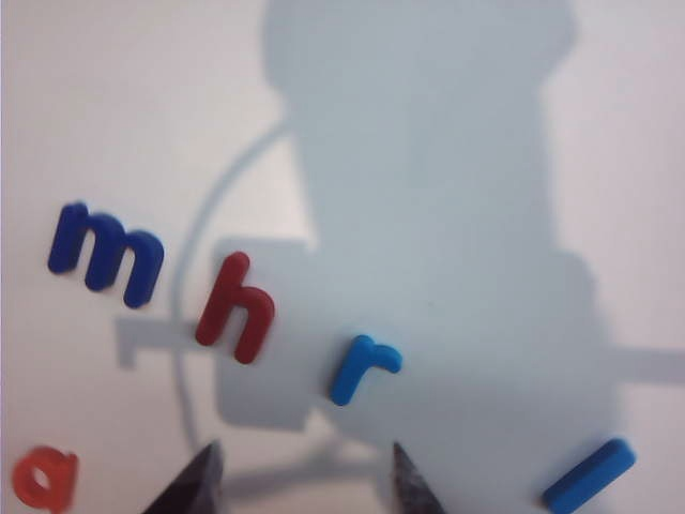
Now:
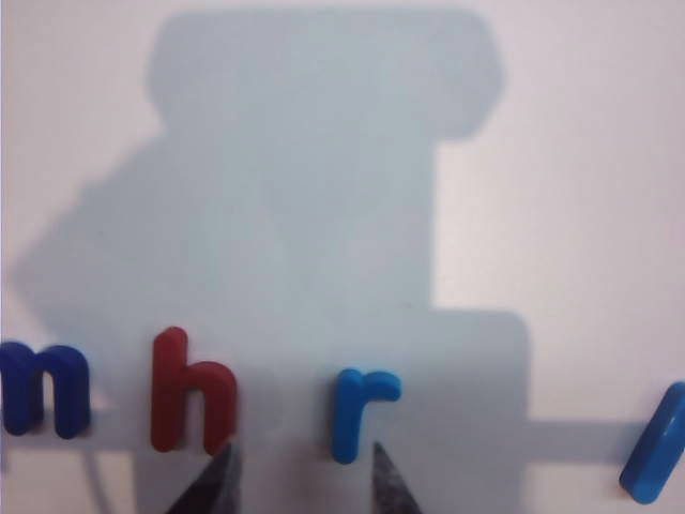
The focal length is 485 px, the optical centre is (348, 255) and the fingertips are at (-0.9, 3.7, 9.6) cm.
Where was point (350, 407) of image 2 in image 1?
[356, 366]
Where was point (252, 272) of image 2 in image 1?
[315, 232]
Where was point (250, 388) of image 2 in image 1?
[284, 321]
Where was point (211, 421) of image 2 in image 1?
[247, 335]
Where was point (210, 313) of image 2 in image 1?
[272, 252]
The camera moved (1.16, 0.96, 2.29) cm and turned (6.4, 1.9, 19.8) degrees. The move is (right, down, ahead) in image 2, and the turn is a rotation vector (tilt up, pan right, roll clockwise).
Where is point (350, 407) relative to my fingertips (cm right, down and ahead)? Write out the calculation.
In image 1: (356, 366)
Lens distortion: small
With the camera's turn undone = (356, 366) rotated by (-6.4, -1.9, -19.8) degrees = (388, 417)
Parallax in x = 388 - 350 = 38 px
Pixels from centre = 388 - 348 = 40 px
Depth = (focal length * move right - pixels from centre * move ahead) / parallax = (485 * 1.16 - 40 * 2.29) / 38 = (562.6 - 91.6) / 38 = 471 / 38 = 12.4 cm
Right of the camera = (x - centre x) * depth / focal length = (350 - 348) * 12.4 / 485 = 0.1 cm
Down from the camera = (y - centre y) * depth / focal length = (407 - 255) * 12.4 / 485 = 3.9 cm
Offset = (right, down, depth) - fingertips = (0.1, 3.9, 12.4) - (-0.9, 3.7, 9.6) = (1.0, 0.2, 2.8) cm
If I closed now, would that point be between the fingertips? no
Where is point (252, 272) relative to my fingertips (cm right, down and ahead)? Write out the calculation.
In image 1: (315, 232)
Lens distortion: small
With the camera's turn undone = (315, 232) rotated by (-6.4, -1.9, -19.8) degrees = (302, 301)
Parallax in x = 302 - 252 = 50 px
Pixels from centre = 302 - 348 = -46 px
Depth = (focal length * move right - pixels from centre * move ahead) / parallax = (485 * 1.16 - (-46) * 2.29) / 50 = (562.6 - (-105.34)) / 50 = 667.94 / 50 = 13.4 cm
Right of the camera = (x - centre x) * depth / focal length = (252 - 348) * 13.4 / 485 = -2.7 cm
Down from the camera = (y - centre y) * depth / focal length = (272 - 255) * 13.4 / 485 = 0.5 cm
Offset = (right, down, depth) - fingertips = (-2.7, 0.5, 13.4) - (-0.9, 3.7, 9.6) = (-1.8, -3.2, 3.8) cm
If I closed now, would that point be between the fingertips? no
